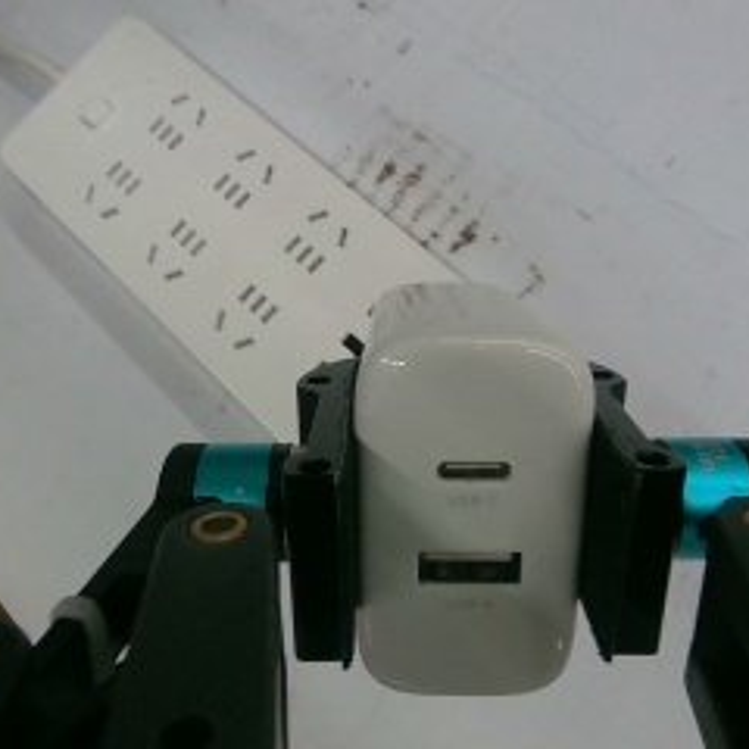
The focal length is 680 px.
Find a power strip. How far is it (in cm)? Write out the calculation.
Location: (248, 248)
Endpoints: (139, 298), (294, 144)
Apparent size = √((294 - 139)² + (298 - 144)²) = 218 px
Actual size ≈ 8.5 cm
Distance = focal length · actual size / apparent size = 680 · 8.5 / 218 = 26.5 cm
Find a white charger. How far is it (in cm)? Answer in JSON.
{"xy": [472, 382], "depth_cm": 8.3}
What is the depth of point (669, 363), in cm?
24.9
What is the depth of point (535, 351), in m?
0.082
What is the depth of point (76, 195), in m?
0.278
